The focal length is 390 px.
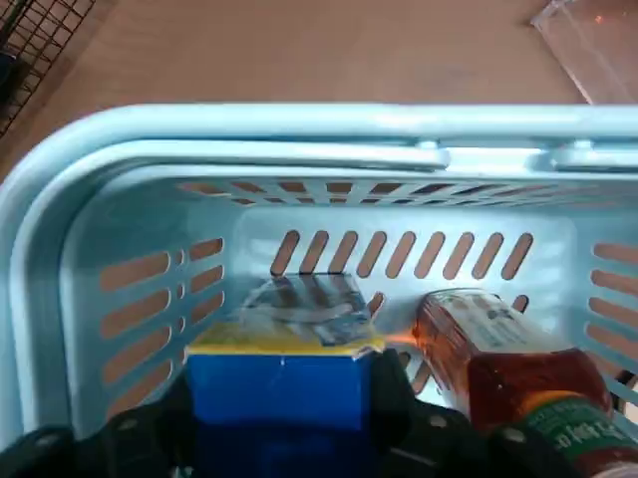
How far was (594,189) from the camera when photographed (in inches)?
6.04

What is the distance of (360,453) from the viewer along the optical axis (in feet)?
0.37

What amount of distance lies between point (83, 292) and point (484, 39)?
294 mm

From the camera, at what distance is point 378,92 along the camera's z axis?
0.919 feet

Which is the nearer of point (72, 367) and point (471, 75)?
point (72, 367)

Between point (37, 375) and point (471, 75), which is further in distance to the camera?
point (471, 75)

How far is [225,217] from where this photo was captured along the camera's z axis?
0.27m

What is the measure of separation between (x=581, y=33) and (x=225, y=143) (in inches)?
11.42

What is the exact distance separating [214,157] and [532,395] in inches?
5.91

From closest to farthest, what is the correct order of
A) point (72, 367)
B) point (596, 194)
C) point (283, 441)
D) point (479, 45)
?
1. point (283, 441)
2. point (72, 367)
3. point (596, 194)
4. point (479, 45)

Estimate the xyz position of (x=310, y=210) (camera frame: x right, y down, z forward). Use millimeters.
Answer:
(-9, -24, 288)

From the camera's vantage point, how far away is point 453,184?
14.4cm

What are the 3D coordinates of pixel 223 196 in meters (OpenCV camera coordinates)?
(-0.052, -0.025, 0.205)

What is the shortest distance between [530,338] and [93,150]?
7.96 inches

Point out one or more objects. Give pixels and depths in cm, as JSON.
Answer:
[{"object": "blue Oreo packet", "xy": [279, 390], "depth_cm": 11.1}]

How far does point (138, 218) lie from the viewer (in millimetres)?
159

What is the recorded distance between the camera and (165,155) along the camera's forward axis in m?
0.11

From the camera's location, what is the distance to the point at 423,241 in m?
0.29
